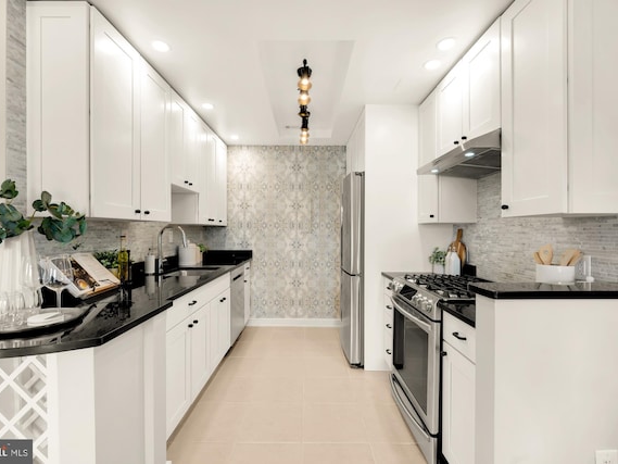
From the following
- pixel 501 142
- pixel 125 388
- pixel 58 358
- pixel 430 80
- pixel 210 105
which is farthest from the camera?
pixel 210 105

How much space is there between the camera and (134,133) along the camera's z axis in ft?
6.71

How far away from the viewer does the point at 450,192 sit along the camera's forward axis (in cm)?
277

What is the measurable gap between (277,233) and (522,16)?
3495 mm

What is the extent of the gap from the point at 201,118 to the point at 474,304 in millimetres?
3129

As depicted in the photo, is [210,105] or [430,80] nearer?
[430,80]

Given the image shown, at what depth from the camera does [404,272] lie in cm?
305

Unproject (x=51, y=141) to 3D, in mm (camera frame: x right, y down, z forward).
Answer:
(-1342, -470, 1630)

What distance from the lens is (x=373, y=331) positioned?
3.09 meters

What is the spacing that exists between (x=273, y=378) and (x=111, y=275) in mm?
1664

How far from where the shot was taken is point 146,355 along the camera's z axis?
5.02 ft

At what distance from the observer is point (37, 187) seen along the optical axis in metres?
1.62

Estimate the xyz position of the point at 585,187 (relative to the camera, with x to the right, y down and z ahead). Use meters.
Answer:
(1.20, -0.19, 1.38)

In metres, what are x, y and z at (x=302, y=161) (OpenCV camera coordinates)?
(-0.09, -1.01, 4.51)

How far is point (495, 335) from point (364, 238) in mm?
1883

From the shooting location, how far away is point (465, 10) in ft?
5.81

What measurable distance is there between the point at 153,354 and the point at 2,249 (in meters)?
0.77

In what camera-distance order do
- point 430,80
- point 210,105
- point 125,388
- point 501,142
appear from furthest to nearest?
point 210,105, point 430,80, point 501,142, point 125,388

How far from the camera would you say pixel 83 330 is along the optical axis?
1.19m

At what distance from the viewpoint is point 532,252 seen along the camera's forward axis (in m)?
2.06

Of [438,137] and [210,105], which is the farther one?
[210,105]

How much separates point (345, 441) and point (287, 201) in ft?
10.2

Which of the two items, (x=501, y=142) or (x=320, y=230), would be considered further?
(x=320, y=230)
